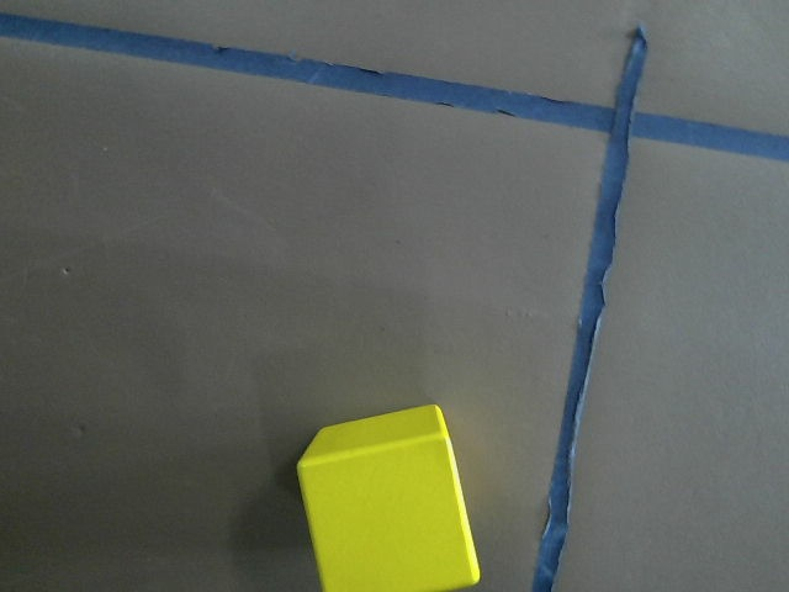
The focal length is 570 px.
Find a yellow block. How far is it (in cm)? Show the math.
Pixel: (390, 530)
Endpoints: (310, 525), (462, 492)
Size in pixels = √((462 - 310)² + (525 - 492)²) = 156 px
True size ≈ 4.9 cm
Depth = focal length · true size / size in pixels = 570 · 4.9 / 156 = 17.9 cm
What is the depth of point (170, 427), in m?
0.23
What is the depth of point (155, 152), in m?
0.23
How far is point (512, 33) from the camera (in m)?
0.23
